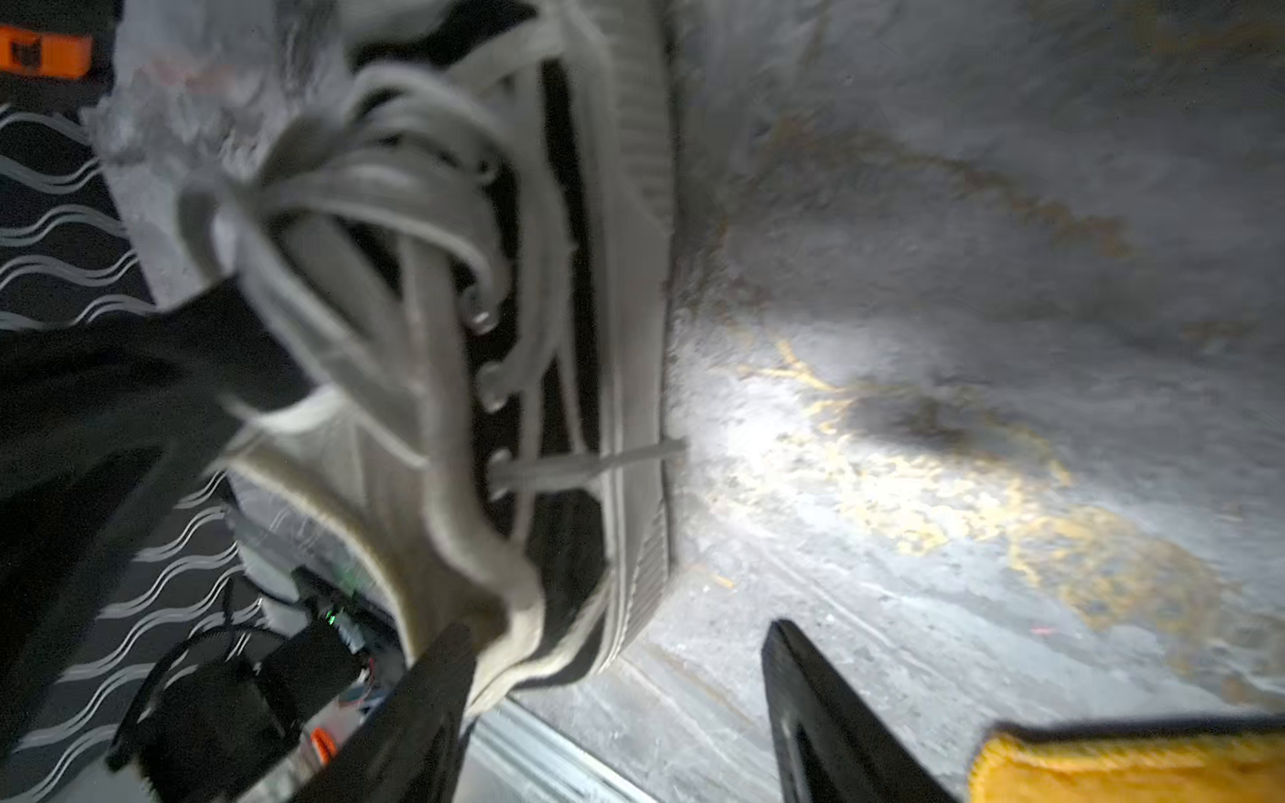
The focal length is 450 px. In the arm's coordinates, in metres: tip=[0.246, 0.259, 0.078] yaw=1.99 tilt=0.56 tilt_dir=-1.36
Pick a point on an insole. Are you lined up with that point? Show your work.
Insole: pixel (1126, 767)
Where the gripper would land: (735, 488)
Error right in the picture ≈ 0.104 m
Error up in the picture ≈ -0.040 m
Picture right, in the arm's axes = (cos(yaw), sin(yaw)) = (cos(1.99), sin(1.99)) = (-0.407, 0.913)
Picture up, in the arm's axes = (-sin(yaw), cos(yaw)) = (-0.913, -0.407)
Move = error right × picture right + error up × picture up = 0.104 × (-0.407, 0.913) + (-0.040) × (-0.913, -0.407) = (-0.006, 0.111) m
Target = tip + move = (0.246, 0.259) + (-0.006, 0.111) = (0.240, 0.370) m
Length of the move = √((-0.006)² + 0.111²) = 0.111 m
Lined up (within 0.02 m)? 0.111 ≥ 0.02, so no
